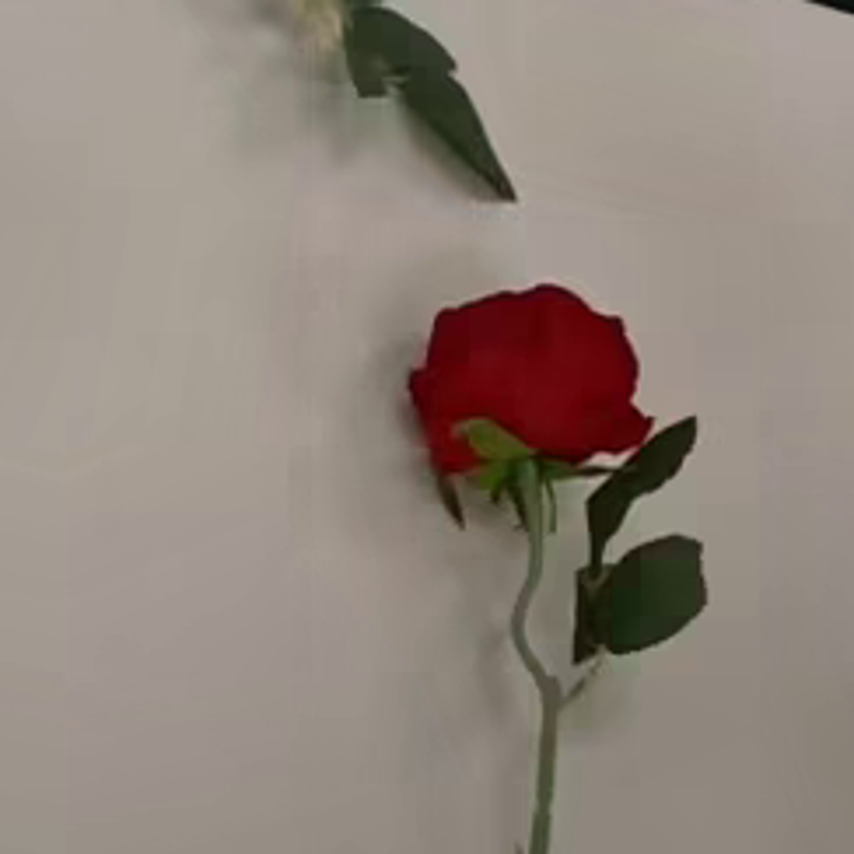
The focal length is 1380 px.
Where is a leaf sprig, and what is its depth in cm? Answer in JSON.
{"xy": [376, 47], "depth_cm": 55.6}
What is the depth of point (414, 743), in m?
0.468
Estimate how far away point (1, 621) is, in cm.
37.8
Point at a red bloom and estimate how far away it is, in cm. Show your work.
Position in the image: (558, 372)
Endpoints: (413, 405), (636, 357)
Apparent size = sqrt((636 - 413)**2 + (405 - 357)**2) = 228 px
True size ~ 8.2 cm
Depth = focal length * true size / apparent size = 1380 * 8.2 / 228 = 49.6 cm
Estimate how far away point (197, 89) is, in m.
0.489
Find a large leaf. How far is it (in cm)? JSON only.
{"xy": [656, 460], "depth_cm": 50.5}
